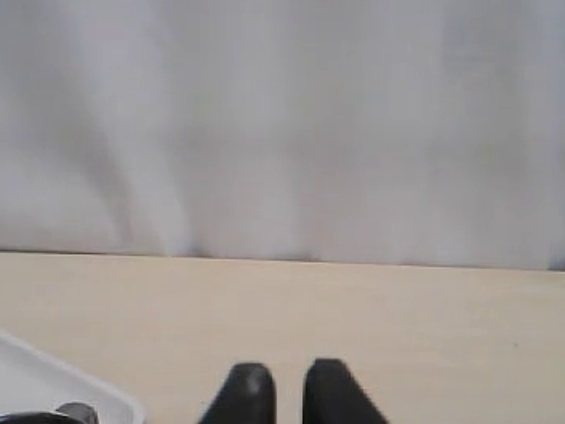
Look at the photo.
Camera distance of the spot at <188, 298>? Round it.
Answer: 65 cm
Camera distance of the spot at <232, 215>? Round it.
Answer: 72 cm
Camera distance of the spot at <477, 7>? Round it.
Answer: 64 cm
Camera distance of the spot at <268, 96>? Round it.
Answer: 67 cm
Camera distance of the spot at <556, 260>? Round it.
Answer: 74 cm
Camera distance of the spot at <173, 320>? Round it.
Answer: 62 cm
